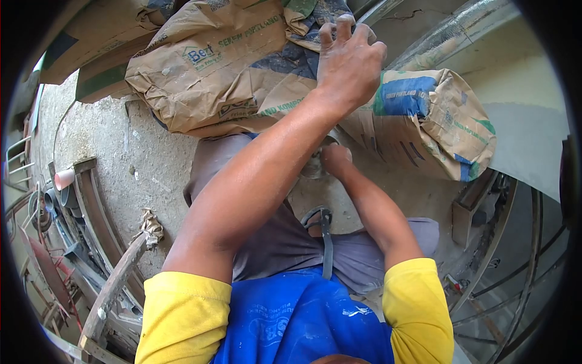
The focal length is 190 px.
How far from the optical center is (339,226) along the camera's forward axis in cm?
80.5

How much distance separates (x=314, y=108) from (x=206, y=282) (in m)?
0.213

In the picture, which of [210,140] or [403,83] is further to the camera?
[403,83]

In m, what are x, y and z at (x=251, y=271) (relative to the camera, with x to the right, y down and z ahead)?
(-0.080, 0.179, 0.339)

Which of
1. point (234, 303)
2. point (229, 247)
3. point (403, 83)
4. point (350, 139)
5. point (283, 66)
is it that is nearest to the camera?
point (229, 247)

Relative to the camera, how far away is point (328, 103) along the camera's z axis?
0.639 ft

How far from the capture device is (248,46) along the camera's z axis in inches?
8.46

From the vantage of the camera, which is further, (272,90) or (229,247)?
(272,90)

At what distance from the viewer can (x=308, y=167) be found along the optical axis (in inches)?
26.28

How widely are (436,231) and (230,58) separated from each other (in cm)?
58.1

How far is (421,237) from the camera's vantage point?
0.365 metres

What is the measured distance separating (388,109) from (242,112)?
0.337m

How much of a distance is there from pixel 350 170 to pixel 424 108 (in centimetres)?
21.9

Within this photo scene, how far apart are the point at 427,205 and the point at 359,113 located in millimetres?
795

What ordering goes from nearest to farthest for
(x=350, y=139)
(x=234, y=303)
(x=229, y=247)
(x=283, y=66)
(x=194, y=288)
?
(x=194, y=288) → (x=229, y=247) → (x=234, y=303) → (x=283, y=66) → (x=350, y=139)

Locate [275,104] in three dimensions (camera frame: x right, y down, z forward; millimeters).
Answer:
(-23, -115, 255)

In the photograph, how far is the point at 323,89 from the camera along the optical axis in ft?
0.657

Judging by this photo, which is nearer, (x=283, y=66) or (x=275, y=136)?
(x=275, y=136)

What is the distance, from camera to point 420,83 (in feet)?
0.844

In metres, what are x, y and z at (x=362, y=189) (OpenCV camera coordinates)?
(0.148, 0.014, 0.368)

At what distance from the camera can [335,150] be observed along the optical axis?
1.605 ft

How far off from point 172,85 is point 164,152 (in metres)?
0.570

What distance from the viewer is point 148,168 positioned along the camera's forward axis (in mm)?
591
